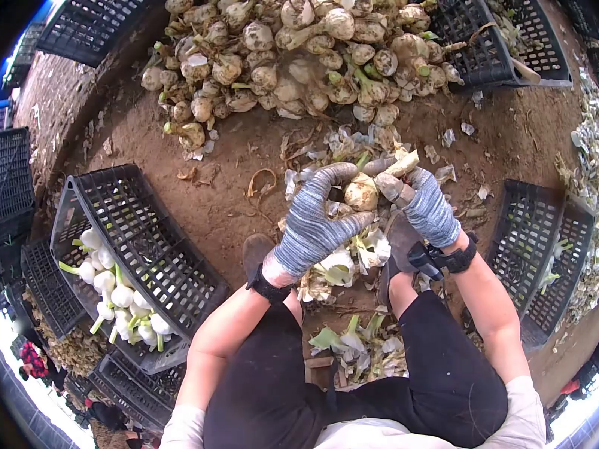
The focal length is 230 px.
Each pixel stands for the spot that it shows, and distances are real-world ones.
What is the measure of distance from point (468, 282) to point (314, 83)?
40.1 centimetres

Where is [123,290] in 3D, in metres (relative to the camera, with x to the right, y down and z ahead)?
(-0.412, 0.149, 0.401)

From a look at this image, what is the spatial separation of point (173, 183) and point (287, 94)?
1.149ft

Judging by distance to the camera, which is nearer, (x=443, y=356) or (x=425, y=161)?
(x=443, y=356)

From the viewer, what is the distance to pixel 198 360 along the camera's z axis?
0.869 ft

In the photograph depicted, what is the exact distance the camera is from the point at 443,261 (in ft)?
0.87

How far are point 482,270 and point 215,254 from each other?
21.91 inches

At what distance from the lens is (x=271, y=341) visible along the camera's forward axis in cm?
31.0

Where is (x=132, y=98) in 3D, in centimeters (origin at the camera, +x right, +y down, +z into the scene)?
(-46.7, -34.7, 43.6)

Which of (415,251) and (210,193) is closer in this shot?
(415,251)

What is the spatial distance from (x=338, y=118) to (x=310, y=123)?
2.38 inches

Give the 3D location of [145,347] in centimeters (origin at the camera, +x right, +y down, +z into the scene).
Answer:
(-45.4, 35.0, 48.6)

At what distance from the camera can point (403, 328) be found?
359 mm

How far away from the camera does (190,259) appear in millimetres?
516

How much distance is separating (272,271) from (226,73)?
33.7 cm

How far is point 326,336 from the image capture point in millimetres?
586

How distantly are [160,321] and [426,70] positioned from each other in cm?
69.8

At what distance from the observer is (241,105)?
1.303 ft

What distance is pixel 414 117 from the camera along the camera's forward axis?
1.386 feet

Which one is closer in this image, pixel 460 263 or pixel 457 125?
pixel 460 263

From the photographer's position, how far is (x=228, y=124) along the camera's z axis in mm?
461

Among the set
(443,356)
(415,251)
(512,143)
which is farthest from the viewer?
(512,143)

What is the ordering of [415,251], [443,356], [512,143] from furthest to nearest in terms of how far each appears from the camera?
[512,143] > [415,251] > [443,356]
